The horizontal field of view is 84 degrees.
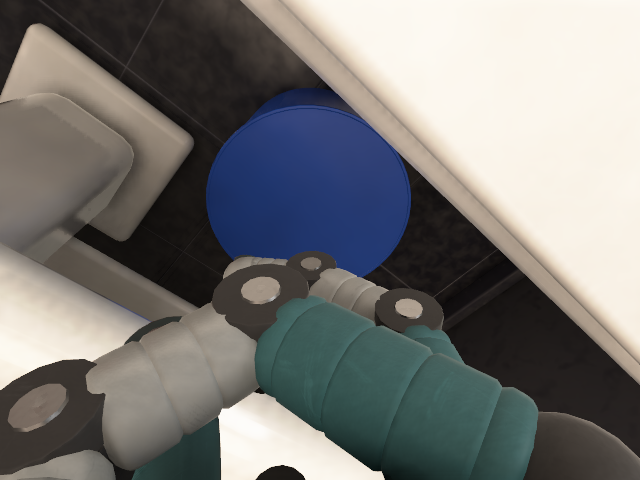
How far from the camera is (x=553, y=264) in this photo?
18.3 cm

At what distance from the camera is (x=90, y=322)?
0.780 feet

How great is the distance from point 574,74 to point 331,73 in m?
0.095

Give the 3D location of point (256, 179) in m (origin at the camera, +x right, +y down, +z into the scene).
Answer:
(-0.132, -0.126, 0.746)

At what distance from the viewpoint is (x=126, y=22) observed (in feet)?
2.850

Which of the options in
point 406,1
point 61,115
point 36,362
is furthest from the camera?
point 61,115

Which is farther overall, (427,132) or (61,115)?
(61,115)

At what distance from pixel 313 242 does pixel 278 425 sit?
0.558 metres

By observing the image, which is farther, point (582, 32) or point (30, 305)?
point (30, 305)

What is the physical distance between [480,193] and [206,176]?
1.016m

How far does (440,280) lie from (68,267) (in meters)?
1.165

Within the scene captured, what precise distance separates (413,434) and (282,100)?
2.734 feet

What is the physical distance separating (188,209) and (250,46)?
51.4 cm

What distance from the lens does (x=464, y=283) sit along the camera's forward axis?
130.1 cm

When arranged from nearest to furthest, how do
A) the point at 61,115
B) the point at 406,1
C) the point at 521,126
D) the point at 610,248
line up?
the point at 406,1
the point at 521,126
the point at 610,248
the point at 61,115

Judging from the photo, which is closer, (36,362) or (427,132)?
(427,132)

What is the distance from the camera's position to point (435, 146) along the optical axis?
152 millimetres

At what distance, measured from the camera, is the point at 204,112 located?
98.0 centimetres

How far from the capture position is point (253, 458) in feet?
0.897

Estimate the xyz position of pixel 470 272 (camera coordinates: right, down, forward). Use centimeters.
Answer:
(53.6, 11.6, 127.5)

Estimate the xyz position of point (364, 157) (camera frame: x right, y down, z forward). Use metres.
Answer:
(0.090, -0.167, 0.724)

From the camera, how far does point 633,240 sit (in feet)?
0.573

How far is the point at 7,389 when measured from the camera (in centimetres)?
4.9
